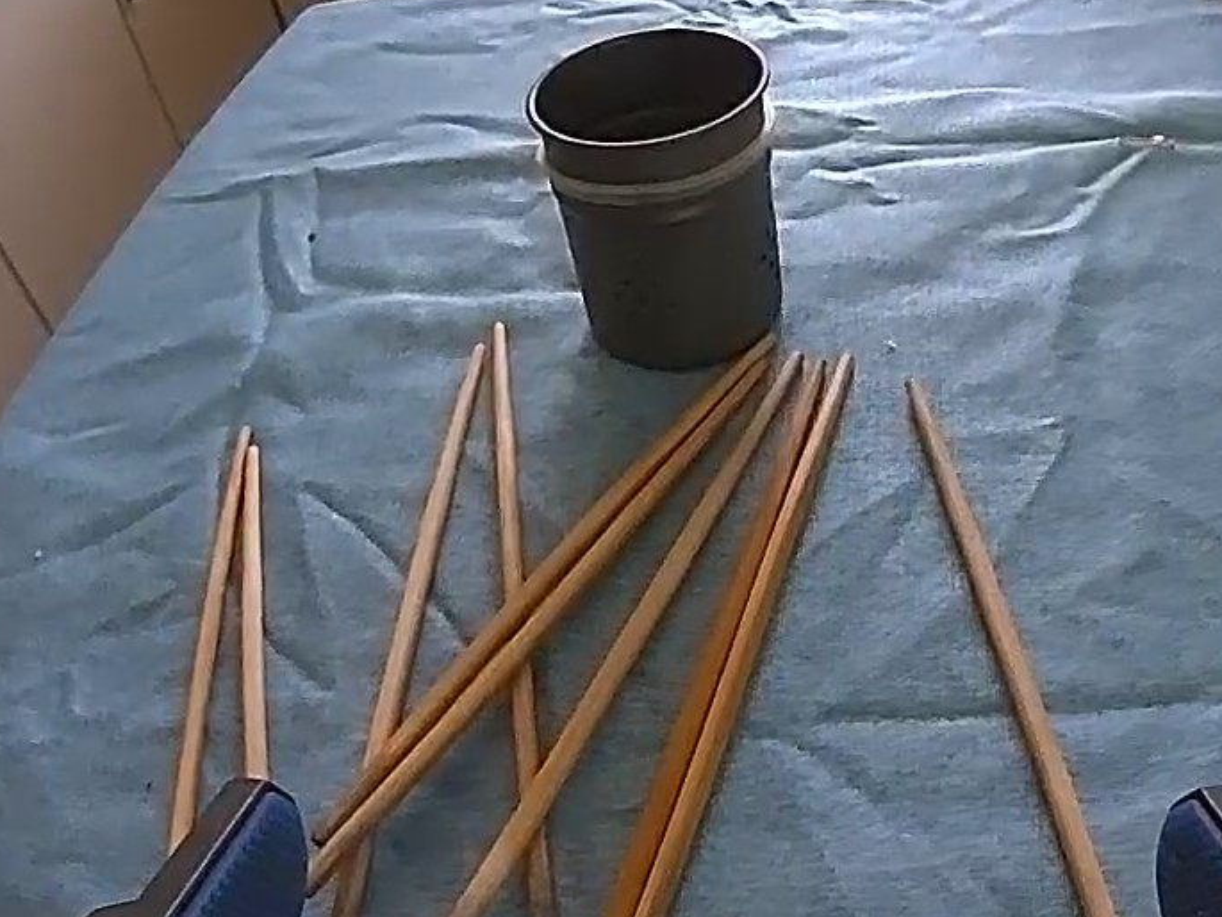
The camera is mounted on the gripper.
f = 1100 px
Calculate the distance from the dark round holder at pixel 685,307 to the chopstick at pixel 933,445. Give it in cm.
9.7 centimetres
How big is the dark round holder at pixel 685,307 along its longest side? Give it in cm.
12.4 centimetres
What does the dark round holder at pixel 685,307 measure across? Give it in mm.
70 millimetres
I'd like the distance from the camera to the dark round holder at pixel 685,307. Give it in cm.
37.6 centimetres
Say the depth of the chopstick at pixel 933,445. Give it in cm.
36.2 centimetres
